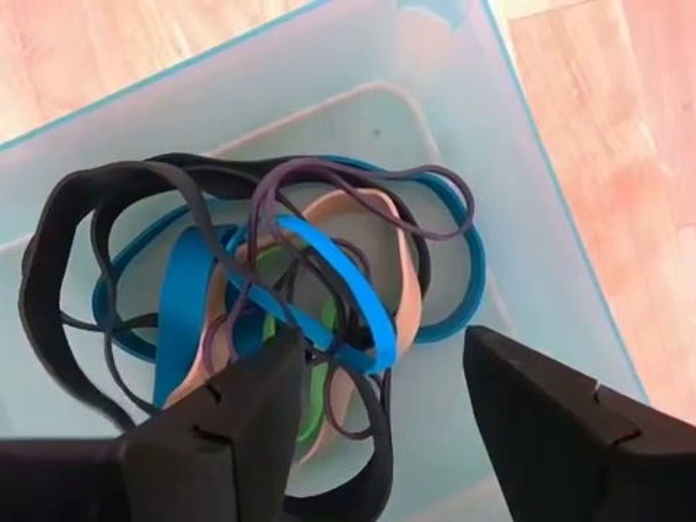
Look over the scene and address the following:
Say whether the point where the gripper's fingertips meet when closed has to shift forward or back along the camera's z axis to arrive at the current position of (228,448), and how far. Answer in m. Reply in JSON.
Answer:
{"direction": "back", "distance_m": 0.052}

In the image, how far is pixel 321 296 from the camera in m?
0.180

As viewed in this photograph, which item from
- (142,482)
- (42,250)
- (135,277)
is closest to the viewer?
(142,482)

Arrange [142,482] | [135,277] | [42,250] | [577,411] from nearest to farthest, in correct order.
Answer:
1. [142,482]
2. [577,411]
3. [42,250]
4. [135,277]

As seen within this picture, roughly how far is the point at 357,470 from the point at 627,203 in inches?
6.13

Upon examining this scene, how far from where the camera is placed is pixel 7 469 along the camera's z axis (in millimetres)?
35

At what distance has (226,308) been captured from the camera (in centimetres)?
16.3

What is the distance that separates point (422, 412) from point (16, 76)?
20.8 cm

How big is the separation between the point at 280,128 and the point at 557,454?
0.153m

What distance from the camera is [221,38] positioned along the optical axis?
0.183 metres

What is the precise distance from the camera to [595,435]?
0.202ft

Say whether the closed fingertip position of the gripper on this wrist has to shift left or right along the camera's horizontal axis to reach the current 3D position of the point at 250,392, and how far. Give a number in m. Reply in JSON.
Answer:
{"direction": "left", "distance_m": 0.024}

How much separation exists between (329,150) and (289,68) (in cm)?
3.5

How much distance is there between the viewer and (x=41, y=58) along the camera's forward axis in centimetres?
18.0

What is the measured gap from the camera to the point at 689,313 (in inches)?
7.81

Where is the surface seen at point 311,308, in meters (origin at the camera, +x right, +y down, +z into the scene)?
(-0.014, 0.018, 0.180)

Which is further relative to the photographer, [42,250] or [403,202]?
[403,202]

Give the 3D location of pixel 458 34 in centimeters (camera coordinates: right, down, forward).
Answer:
(4.4, -9.0, 18.9)

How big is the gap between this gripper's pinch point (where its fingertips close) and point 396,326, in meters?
0.053

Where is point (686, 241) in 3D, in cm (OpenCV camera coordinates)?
(14.1, -0.8, 19.7)

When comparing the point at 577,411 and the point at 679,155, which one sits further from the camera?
the point at 679,155

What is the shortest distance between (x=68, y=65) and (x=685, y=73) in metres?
0.247

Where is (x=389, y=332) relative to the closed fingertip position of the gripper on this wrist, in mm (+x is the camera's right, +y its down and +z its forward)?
(4, 2, 33)

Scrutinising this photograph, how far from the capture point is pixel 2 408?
18.3 cm

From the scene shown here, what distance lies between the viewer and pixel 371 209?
0.167 meters

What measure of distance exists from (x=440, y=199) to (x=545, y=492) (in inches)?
5.14

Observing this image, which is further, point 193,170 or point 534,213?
point 534,213
